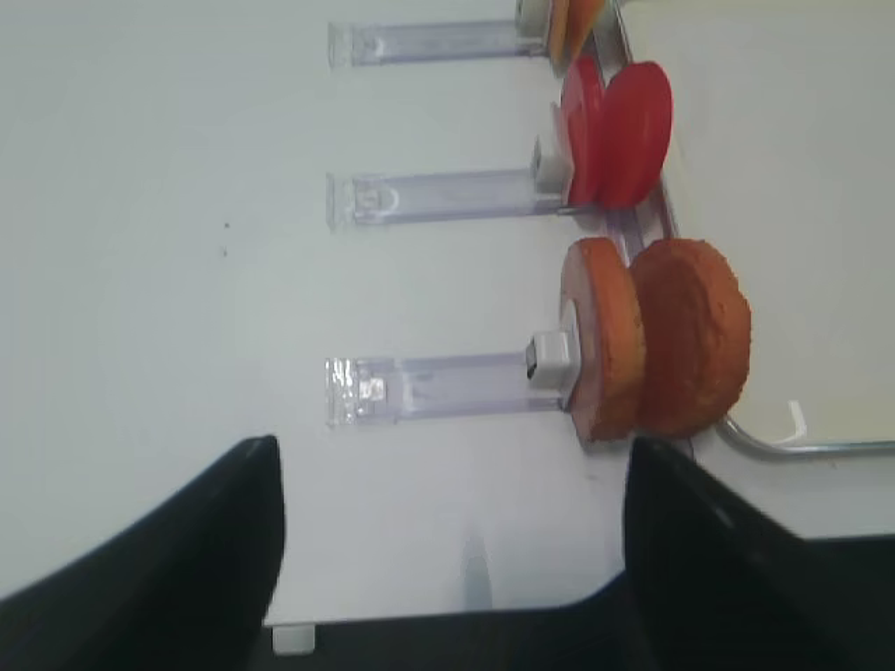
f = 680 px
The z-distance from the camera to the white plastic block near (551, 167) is 397 mm.
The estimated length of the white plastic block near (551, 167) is 51 mm.
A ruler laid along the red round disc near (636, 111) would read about 76 mm.
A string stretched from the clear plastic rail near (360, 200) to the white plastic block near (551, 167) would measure 120 mm.
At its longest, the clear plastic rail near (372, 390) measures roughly 111 mm.
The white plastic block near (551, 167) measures 21 mm across.
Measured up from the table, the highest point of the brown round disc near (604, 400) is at 101 mm.
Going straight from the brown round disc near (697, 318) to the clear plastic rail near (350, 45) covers 329 mm.
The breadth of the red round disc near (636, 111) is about 35 mm.
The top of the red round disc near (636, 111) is 82 mm above the table.
